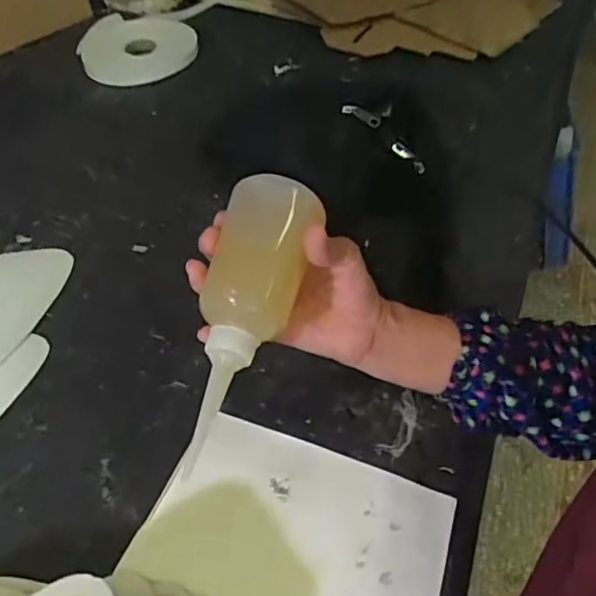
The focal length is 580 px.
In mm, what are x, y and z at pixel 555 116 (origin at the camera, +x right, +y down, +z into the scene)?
(415, -292, 941)

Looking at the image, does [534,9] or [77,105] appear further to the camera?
[534,9]

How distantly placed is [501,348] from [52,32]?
0.939m

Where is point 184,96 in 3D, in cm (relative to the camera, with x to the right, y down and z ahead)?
(-15.5, -27.6, 80.0)

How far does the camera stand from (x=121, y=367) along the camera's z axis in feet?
1.683

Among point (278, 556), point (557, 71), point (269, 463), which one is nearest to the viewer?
point (278, 556)

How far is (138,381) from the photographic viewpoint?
0.503m

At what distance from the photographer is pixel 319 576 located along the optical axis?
0.398 m

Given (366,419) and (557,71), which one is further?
(557,71)

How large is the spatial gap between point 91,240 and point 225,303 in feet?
1.207

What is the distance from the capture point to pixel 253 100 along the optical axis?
2.724ft

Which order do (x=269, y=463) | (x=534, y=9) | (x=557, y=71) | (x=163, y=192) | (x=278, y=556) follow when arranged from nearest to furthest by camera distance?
(x=278, y=556)
(x=269, y=463)
(x=163, y=192)
(x=557, y=71)
(x=534, y=9)

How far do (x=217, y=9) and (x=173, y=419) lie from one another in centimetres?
87.6

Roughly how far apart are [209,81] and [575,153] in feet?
2.514

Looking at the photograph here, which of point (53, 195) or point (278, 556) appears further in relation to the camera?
point (53, 195)

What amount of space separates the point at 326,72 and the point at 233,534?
65.5 centimetres

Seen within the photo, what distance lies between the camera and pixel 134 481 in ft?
1.439

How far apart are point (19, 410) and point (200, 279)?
24.3cm

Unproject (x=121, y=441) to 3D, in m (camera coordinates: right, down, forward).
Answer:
(-0.140, 0.114, 0.464)

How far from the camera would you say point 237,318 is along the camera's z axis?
33.7 cm

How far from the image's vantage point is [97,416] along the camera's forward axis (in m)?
0.480

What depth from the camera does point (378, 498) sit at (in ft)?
1.397

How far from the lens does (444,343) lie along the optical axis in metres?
0.418
